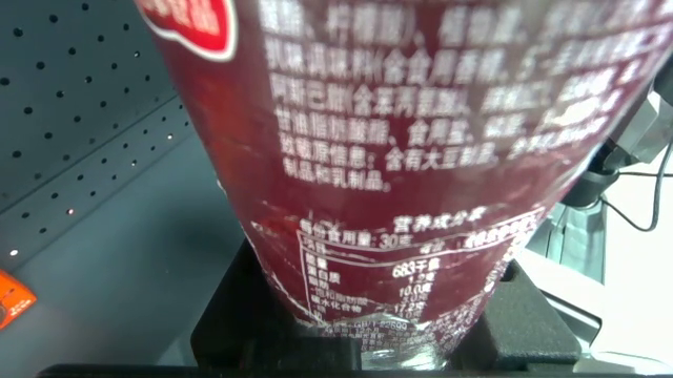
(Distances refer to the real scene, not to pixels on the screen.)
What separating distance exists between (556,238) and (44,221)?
610 millimetres

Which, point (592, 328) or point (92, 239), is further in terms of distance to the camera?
point (592, 328)

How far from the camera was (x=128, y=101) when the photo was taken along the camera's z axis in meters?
0.318

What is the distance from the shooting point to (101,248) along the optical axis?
0.990ft

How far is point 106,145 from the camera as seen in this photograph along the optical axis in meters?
0.314

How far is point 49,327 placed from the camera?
0.837ft

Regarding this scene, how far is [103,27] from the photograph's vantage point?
0.272m

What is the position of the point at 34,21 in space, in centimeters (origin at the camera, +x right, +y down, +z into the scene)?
(-20.6, -11.8, 23.3)

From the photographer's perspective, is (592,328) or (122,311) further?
(592,328)

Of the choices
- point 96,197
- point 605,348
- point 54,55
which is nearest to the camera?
point 54,55

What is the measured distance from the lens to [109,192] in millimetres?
334

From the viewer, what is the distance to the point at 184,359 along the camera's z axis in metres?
0.254

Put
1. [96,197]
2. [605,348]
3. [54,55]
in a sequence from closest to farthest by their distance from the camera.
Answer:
[54,55] < [96,197] < [605,348]

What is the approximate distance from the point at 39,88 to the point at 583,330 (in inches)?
23.37

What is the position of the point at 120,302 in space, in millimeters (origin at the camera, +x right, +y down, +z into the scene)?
(-173, 87, 273)

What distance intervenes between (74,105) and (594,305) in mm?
600

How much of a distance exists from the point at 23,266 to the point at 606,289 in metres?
0.644

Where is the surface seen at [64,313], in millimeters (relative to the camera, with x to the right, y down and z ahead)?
(-209, 92, 263)

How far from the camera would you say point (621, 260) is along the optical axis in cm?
48.7

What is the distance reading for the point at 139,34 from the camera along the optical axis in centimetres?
29.9

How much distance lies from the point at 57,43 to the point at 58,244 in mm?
167

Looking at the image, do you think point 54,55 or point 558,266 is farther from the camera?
point 558,266

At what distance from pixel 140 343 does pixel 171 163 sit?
191 millimetres
